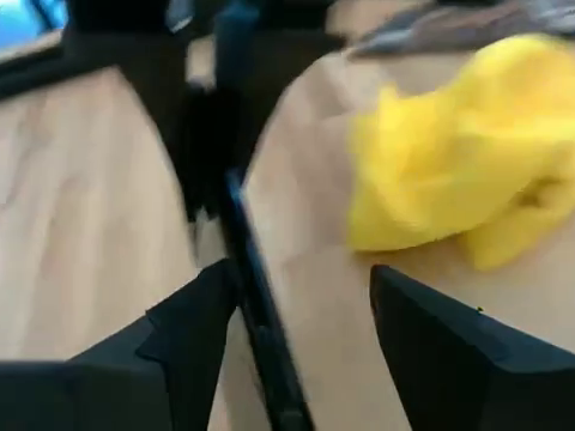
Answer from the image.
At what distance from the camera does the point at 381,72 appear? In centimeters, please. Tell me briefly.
The camera is 36.0 cm from the point at 381,72.

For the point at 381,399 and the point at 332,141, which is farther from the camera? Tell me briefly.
The point at 332,141, it's more distant.

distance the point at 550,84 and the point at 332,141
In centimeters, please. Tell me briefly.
I get 14.5 cm.

